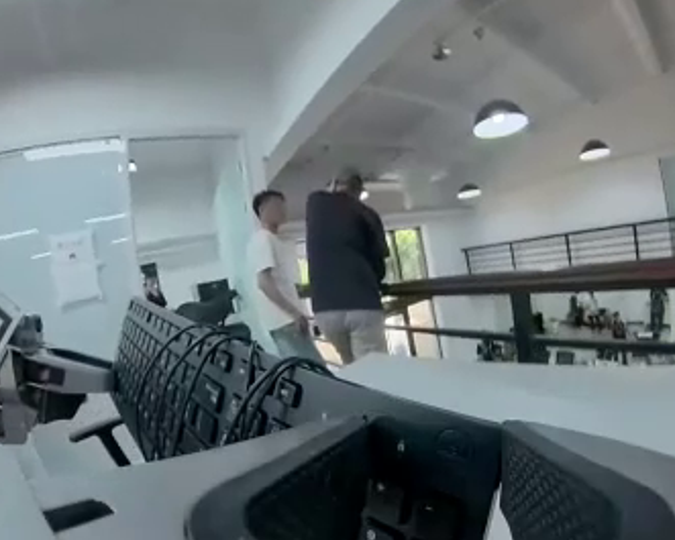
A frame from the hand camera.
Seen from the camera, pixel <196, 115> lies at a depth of 7.3 feet.
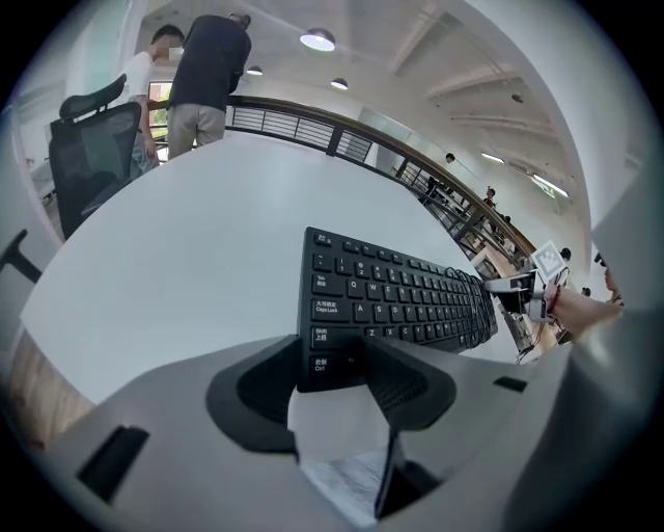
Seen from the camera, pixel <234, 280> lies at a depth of 0.5 feet.
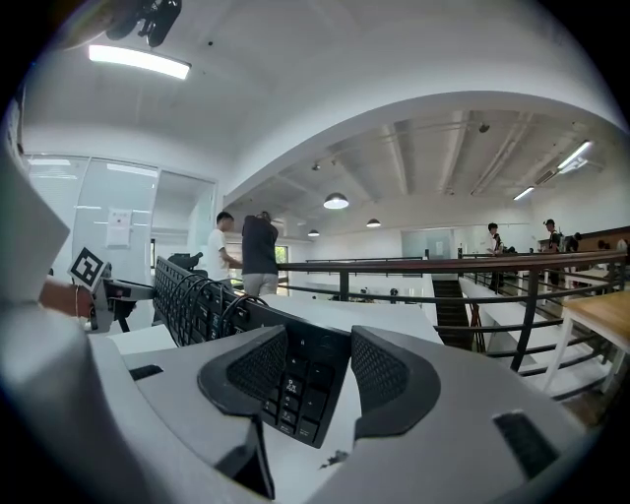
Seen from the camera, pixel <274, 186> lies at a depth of 13.8 feet.
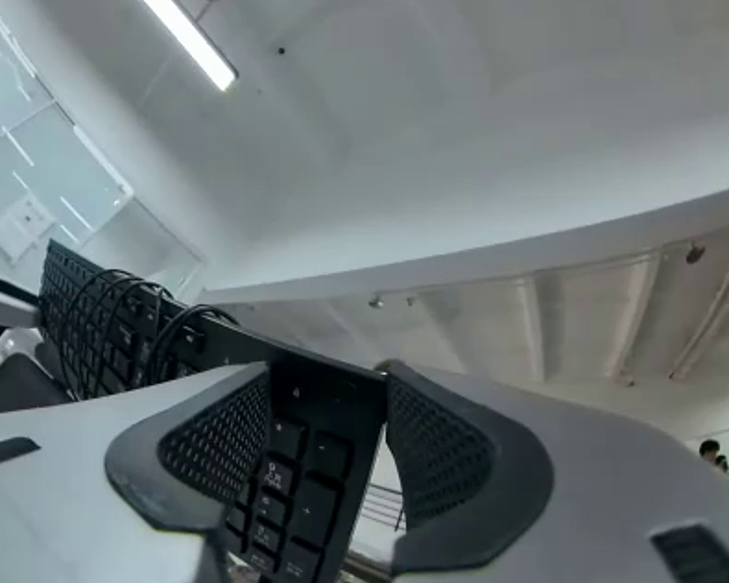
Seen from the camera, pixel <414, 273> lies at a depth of 5.0 feet.
